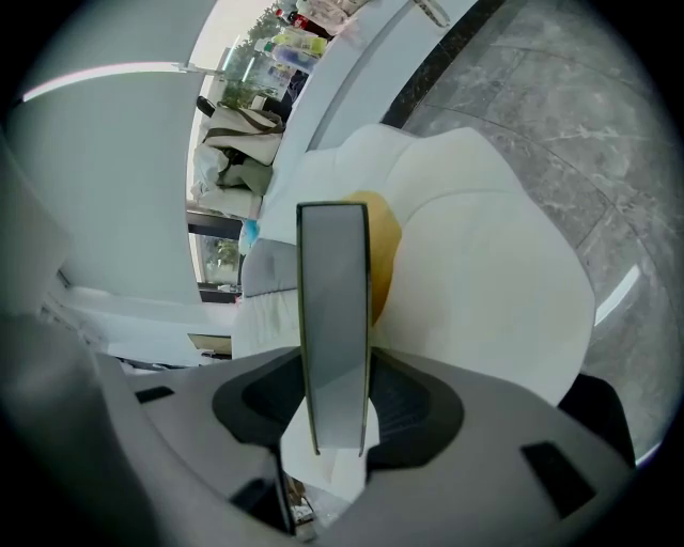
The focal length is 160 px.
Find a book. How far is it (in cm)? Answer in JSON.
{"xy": [333, 322], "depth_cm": 8.5}
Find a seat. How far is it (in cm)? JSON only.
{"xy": [480, 268], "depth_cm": 11.0}
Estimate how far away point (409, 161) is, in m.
0.229
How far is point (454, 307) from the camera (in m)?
0.122
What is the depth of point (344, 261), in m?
0.086
